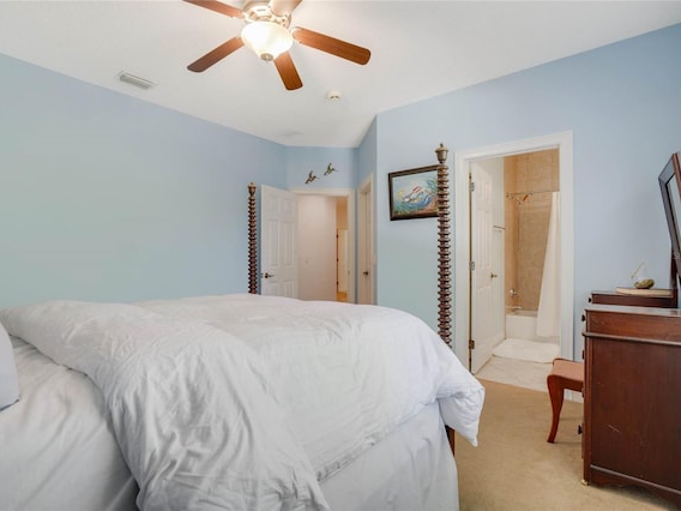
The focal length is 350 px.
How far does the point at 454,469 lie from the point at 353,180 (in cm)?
382

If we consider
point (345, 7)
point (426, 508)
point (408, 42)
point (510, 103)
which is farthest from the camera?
point (510, 103)

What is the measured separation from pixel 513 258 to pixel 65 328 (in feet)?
17.3

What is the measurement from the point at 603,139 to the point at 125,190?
12.9ft

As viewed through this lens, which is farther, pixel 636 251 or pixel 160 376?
pixel 636 251

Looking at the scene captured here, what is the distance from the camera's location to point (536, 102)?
2.86 m

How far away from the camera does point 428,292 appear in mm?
3391

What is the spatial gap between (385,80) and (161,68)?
184 cm

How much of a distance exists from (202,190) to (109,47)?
153 centimetres

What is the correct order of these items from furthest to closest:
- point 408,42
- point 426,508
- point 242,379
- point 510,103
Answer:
point 510,103 > point 408,42 > point 426,508 > point 242,379

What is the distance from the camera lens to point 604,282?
2.58m

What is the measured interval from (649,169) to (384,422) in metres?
2.58

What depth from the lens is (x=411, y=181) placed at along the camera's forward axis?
3.49m

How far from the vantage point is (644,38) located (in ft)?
8.08

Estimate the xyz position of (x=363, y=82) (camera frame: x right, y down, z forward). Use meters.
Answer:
(0.20, -1.50, 3.05)

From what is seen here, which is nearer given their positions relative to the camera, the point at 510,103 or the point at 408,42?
the point at 408,42

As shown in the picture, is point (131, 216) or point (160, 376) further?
point (131, 216)

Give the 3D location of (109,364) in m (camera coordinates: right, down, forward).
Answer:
(-0.51, 0.24, 0.76)

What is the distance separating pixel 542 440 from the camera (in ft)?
6.99

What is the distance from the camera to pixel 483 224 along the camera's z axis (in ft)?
11.6

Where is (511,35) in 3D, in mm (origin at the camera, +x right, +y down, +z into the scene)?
(1161, -1498, 2432)

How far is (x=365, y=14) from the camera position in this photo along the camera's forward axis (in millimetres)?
2190

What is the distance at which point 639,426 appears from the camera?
62.3 inches
